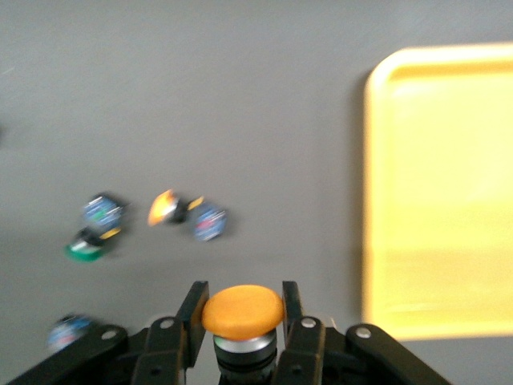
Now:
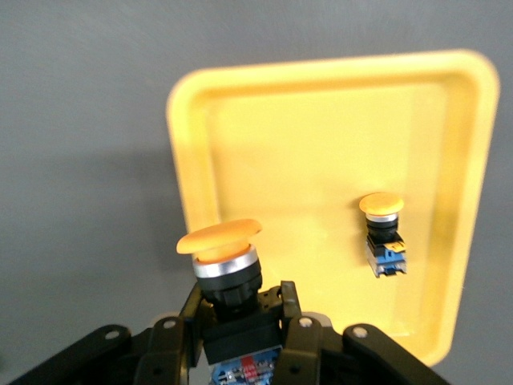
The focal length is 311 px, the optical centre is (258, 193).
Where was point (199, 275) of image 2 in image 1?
moved
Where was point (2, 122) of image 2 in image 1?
[209, 93]
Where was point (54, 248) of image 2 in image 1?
[224, 212]
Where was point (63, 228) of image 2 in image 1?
[238, 191]
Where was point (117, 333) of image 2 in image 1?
on the gripper
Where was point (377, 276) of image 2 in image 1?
out of view
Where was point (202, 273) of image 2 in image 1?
moved
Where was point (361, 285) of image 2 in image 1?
[500, 248]
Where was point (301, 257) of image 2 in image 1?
[449, 220]
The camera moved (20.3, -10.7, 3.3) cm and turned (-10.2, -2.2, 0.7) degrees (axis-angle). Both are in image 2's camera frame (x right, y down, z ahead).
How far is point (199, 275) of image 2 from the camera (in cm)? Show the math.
In image 1: it moved, so can't triangulate
Depth by eye ≈ 13.9 cm
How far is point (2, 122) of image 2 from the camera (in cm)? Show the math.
In image 1: (209, 93)
Lens distortion: small
Without the rotation = (209, 93) rotated by (10.2, 2.2, -0.7) degrees = (216, 29)
Shift in x = 216 - 2 = 214 px
Pixels from centre = 216 - 258 = -42 px
Depth = (focal length · move right - pixels from centre · move ahead) / shift = (311 · 20.3 - (-42) · 3.3) / 214 = (6313.3 - (-138.6)) / 214 = 6451.9 / 214 = 30.1 cm
